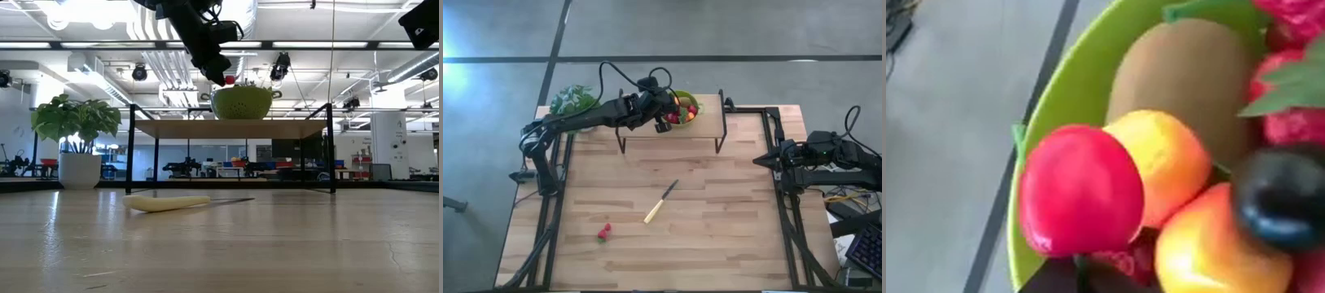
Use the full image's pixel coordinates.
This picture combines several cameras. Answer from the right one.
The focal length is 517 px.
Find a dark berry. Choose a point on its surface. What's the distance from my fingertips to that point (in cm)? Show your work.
Where the fingertips would meet: pixel (1078, 275), depth ≈ 11.0 cm
Dark berry: pixel (1298, 196), depth ≈ 9.6 cm
Forward = object depth − fingertip depth = 9.6 − 11.0 = -1.4 cm
Right of the fingertips ≈ 4.0 cm
Down from the fingertips ≈ -1.7 cm
Distance = √(forward² + right² + down²) = √((-1.4)² + 4.0² + (-1.7)²) = 4.6 cm
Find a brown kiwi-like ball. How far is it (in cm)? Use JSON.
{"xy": [1185, 69], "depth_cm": 15.0}
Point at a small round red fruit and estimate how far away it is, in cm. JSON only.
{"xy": [1083, 193], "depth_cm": 9.6}
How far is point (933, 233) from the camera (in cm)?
203.1
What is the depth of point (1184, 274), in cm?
11.4
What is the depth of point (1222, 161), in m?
0.14
